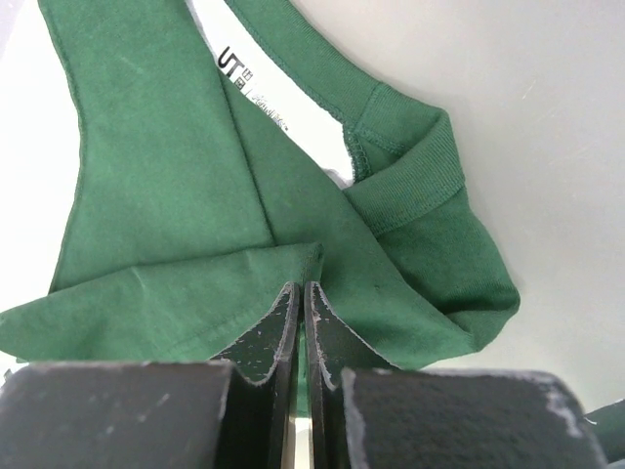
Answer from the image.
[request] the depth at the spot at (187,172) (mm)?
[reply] It's about 193 mm away.
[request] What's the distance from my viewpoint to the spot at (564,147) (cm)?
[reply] Maybe 15 cm.
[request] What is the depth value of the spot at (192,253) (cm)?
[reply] 20 cm.
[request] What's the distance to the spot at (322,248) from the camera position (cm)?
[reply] Roughly 17 cm.
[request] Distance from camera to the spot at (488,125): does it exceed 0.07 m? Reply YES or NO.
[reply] YES
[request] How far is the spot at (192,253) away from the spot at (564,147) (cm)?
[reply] Best guess: 18 cm.
